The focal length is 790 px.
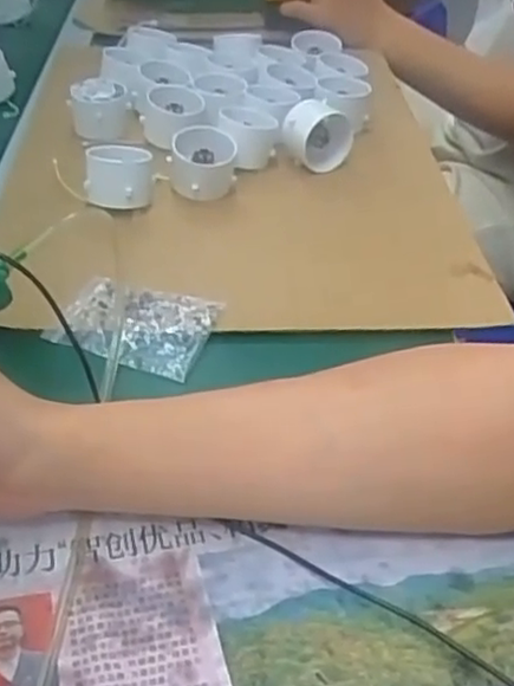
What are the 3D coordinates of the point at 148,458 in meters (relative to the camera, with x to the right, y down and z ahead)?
(-0.049, 0.052, 0.353)

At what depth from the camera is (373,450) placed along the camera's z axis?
0.356 meters

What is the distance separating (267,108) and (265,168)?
5.2 cm

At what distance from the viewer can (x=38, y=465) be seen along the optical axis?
345 mm

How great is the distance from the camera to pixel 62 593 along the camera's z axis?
0.349 meters

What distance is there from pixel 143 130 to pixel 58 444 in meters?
0.428

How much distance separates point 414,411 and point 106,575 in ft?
0.522

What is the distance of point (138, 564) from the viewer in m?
0.362

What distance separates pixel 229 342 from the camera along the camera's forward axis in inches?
19.40

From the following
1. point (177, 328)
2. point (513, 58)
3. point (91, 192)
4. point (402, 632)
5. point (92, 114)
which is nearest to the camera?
point (402, 632)

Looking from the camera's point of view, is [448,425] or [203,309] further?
[203,309]

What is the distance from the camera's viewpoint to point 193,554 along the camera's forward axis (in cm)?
36.9

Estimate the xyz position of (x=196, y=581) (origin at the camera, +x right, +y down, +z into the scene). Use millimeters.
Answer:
(-28, 109, 357)

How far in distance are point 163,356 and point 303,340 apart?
0.287 feet

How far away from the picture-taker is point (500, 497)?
361mm

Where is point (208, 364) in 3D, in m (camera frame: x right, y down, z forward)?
(-0.030, 0.014, 0.487)

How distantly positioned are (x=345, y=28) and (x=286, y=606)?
780 mm

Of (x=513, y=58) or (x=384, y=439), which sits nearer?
(x=384, y=439)

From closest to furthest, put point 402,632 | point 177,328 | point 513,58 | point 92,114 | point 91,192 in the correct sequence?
1. point 402,632
2. point 177,328
3. point 91,192
4. point 92,114
5. point 513,58

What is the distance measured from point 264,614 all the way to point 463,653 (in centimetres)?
8.6

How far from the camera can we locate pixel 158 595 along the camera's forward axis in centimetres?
35.0

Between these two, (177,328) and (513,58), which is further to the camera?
(513,58)

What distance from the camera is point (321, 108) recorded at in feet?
2.164
